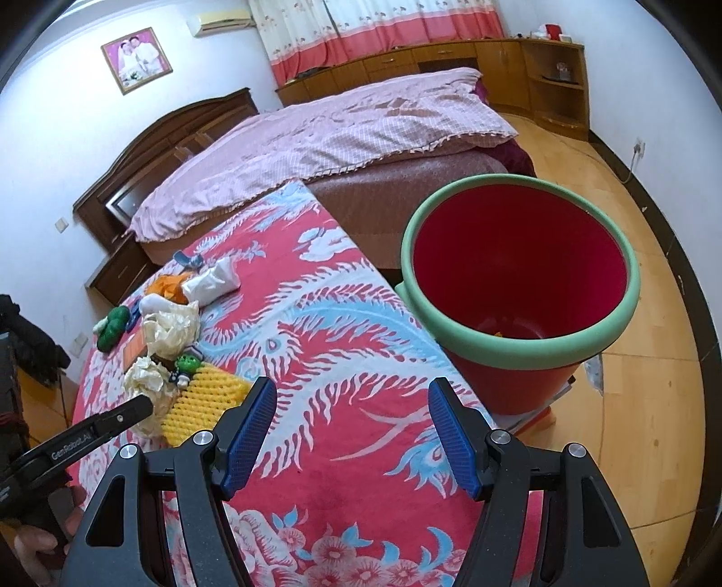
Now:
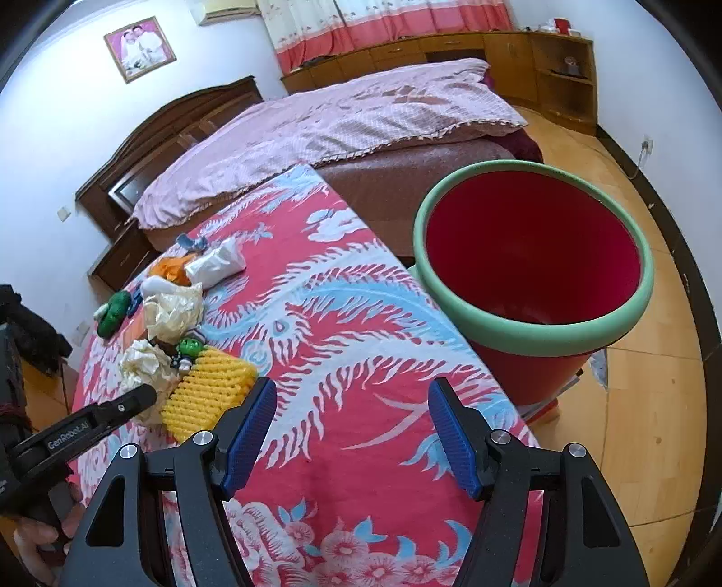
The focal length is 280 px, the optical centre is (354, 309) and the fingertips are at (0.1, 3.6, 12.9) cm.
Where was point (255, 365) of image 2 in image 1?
[249, 382]
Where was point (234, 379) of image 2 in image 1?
[230, 395]
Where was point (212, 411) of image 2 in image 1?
[209, 425]
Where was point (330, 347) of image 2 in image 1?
[320, 365]
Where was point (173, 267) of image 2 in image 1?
[170, 284]
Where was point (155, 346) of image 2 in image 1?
[158, 364]
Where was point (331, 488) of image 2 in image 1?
[321, 496]
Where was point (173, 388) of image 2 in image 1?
[173, 403]
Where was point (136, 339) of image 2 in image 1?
[139, 356]
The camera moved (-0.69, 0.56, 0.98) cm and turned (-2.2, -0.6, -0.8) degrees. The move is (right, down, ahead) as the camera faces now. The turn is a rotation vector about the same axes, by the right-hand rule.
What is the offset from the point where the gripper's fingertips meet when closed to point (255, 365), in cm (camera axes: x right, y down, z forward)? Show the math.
Match in image 1: (249, 382)
Lens distortion: small
Without the rotation = (249, 382) rotated by (2.2, 0.6, 0.8) degrees = (252, 369)
Disparity in y = 369 − 365 = 4 px, too small to triangulate
Depth by eye ≈ 19.1 cm
Right of the camera ≈ -7.2 cm
Down from the camera ≈ 4.1 cm
Offset = (right, down, depth) − fingertips = (-7.2, 4.1, 19.1) − (0.1, 3.6, 12.9) = (-7.3, 0.5, 6.2) cm
Between the fingers? no
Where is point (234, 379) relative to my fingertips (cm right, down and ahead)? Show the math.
Match in image 1: (230, 395)
Lens distortion: too large to triangulate
Depth by eye ≈ 17.4 cm
Right of the camera ≈ -8.2 cm
Down from the camera ≈ 4.8 cm
Offset = (right, down, depth) − fingertips = (-8.2, 4.8, 17.4) − (0.1, 3.6, 12.9) = (-8.3, 1.2, 4.5) cm
Between the fingers? no
